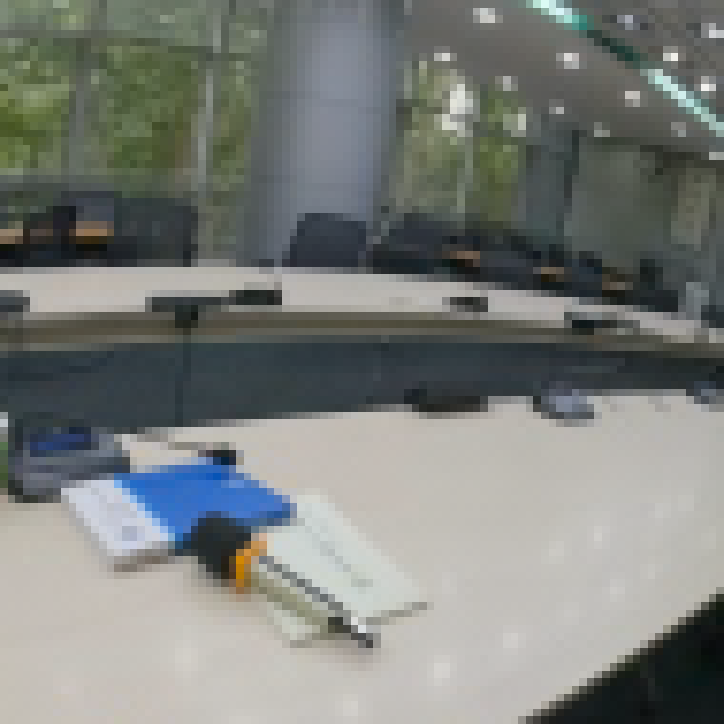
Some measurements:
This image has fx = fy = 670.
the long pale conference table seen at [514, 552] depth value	3.3ft
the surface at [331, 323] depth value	8.6ft
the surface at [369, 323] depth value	8.9ft
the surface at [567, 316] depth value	11.6ft
